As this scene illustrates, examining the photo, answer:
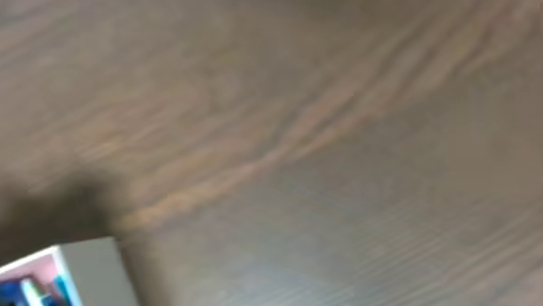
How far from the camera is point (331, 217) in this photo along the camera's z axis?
382 millimetres

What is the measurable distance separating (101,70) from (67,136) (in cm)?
6.6

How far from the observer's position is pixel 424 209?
0.374 meters

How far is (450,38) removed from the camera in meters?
0.387

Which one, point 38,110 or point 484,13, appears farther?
point 38,110

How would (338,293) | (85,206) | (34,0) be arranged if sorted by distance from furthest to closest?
(34,0), (85,206), (338,293)

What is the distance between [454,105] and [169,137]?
236 millimetres

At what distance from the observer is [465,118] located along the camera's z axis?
378mm

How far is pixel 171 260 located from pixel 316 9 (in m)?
0.244

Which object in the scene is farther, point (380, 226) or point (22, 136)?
point (22, 136)

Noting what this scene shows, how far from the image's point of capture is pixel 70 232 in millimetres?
407

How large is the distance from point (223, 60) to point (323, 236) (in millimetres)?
171

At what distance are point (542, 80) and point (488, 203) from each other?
0.342ft

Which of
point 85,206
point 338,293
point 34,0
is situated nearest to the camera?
point 338,293

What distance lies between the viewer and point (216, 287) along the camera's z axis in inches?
15.22

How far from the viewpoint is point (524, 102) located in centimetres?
37.4

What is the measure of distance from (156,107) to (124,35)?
0.073 m

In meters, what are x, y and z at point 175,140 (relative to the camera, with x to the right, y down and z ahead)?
(-0.083, -0.010, 0.405)

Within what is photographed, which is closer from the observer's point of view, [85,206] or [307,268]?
[307,268]

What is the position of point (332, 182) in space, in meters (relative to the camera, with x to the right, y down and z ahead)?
(0.049, 0.024, 0.385)

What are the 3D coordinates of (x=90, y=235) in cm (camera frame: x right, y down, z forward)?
(-15.8, 7.2, 40.4)

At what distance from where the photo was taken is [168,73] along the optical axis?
413mm

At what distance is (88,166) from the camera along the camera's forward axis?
1.351 ft
